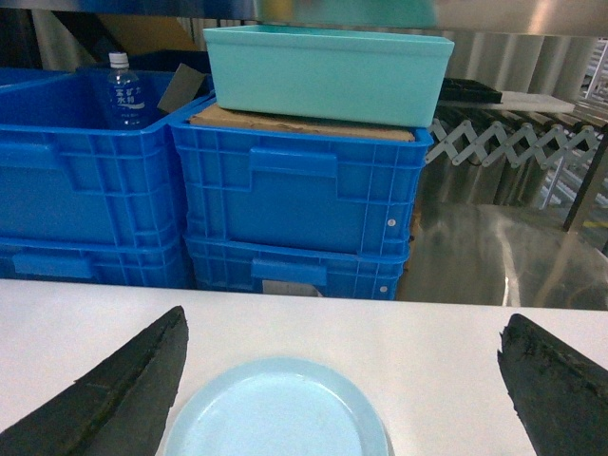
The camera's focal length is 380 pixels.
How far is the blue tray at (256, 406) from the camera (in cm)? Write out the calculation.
Actual size ≈ 17.6 cm
Edge pixels: (183, 406), (371, 406)
Size in the image = 371 - 183 = 188 px
Distance from the camera = focal length · actual size / size in the image = 380 · 17.6 / 188 = 35.6 cm
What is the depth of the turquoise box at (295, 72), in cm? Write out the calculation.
Actual size ≈ 29.9 cm
Edge pixels: (211, 67), (442, 83)
Size in the image = √((442 - 211)² + (83 - 67)²) = 232 px
Distance from the camera = focal length · actual size / size in the image = 380 · 29.9 / 232 = 49.0 cm
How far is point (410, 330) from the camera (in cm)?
46.8
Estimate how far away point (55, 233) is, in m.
0.498
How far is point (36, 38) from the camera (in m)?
1.087
